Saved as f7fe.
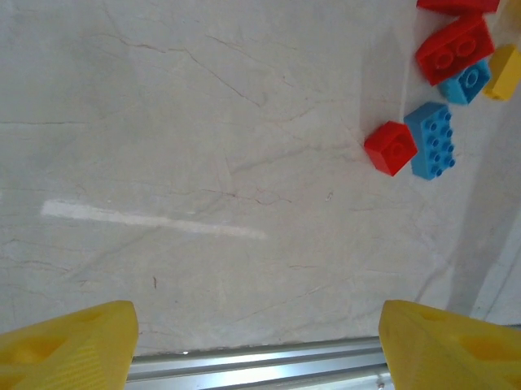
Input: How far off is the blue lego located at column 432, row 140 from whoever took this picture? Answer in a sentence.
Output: Relative to the camera, the blue lego located at column 432, row 140 sits at a depth of 27.2 centimeters.
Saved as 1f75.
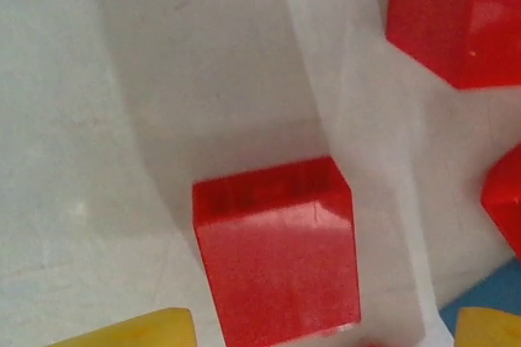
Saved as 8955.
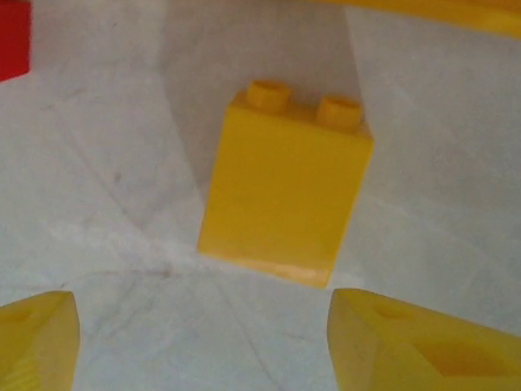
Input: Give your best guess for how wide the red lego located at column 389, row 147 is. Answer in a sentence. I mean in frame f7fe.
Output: The red lego located at column 389, row 147 measures 4.0 centimeters across.
